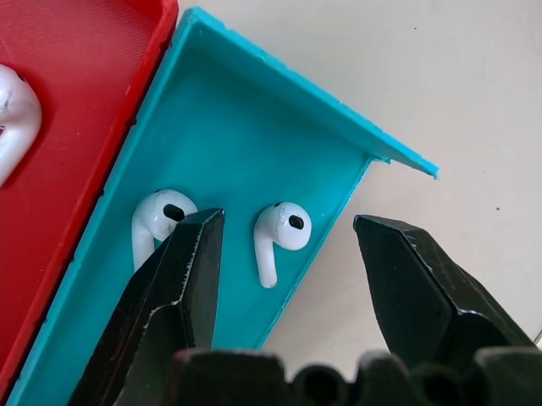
The spot at pixel x=321, y=147 appears at a camera distance of 11.4 cm.
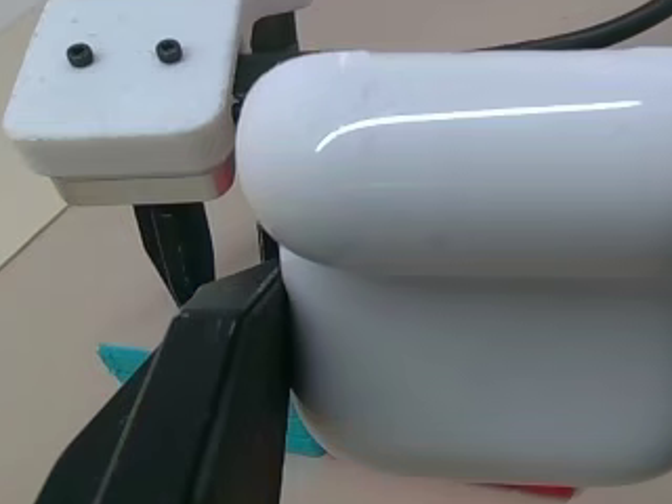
The spot at pixel x=36, y=43 appears at a camera distance of 19.5 cm.
